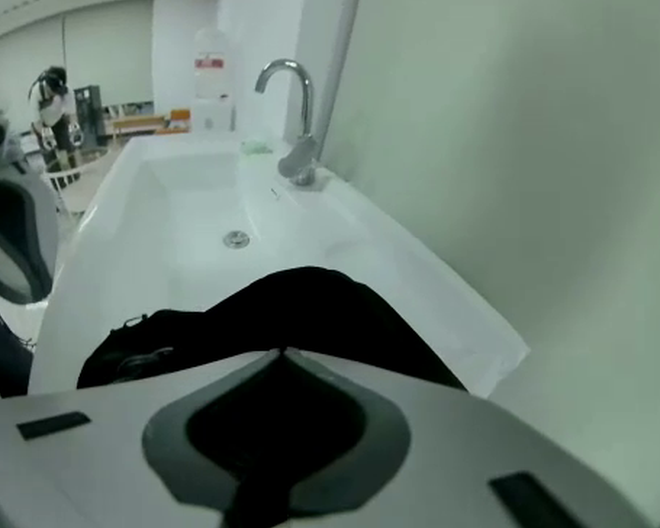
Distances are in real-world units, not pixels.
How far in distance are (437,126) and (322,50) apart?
1.396ft

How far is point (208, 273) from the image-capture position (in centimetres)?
41.5

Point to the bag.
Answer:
(302, 303)

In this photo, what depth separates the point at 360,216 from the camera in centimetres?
40.8

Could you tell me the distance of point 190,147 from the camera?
0.557 metres

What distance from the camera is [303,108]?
37.5 centimetres

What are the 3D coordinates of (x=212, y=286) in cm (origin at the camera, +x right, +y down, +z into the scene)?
(-23.3, 5.0, 39.7)

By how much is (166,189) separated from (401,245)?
2.191 ft

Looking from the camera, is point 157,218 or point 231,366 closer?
point 231,366

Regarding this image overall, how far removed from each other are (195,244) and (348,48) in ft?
2.353

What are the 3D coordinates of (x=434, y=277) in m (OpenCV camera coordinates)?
(0.151, 0.021, 0.313)

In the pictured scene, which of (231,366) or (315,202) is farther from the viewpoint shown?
(315,202)

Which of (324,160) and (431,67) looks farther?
(324,160)

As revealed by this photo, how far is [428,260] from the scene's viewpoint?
324 mm

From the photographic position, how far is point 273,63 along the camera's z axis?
32.6 centimetres

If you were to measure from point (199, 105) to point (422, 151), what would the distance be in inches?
58.51

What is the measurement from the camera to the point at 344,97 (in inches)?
21.90

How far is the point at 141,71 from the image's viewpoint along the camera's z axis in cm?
195.7
